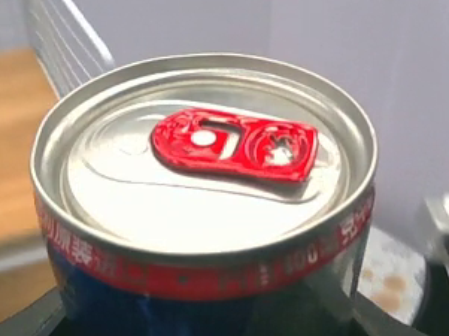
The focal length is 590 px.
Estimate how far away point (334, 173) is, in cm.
8.1
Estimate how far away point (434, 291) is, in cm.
41.7
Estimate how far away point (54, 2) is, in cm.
29.7
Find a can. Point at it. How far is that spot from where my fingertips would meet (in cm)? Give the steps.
Where the fingertips would meet: at (209, 281), depth ≈ 14.9 cm
Can: at (205, 181), depth ≈ 8.1 cm
Forward = object depth - fingertip depth = 8.1 - 14.9 = -6.8 cm
Right of the fingertips ≈ 0.0 cm
Down from the fingertips ≈ -2.2 cm
Total distance = √(forward² + right² + down²) = √((-6.8)² + 0.0² + (-2.2)²) = 7.1 cm
